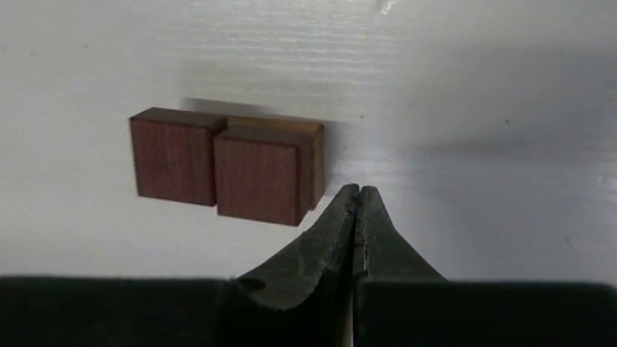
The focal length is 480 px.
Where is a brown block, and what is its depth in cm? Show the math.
Location: (172, 139)
Endpoints: (167, 198), (180, 111)
Apparent span = sqrt((180 - 167)^2 + (198 - 111)^2) = 88 px
Real span: about 3.1 cm
Distance = focal length * real span / apparent span = 480 * 3.1 / 88 = 16.9 cm
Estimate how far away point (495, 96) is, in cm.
16.6
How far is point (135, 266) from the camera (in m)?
0.219
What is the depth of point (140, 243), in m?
0.213
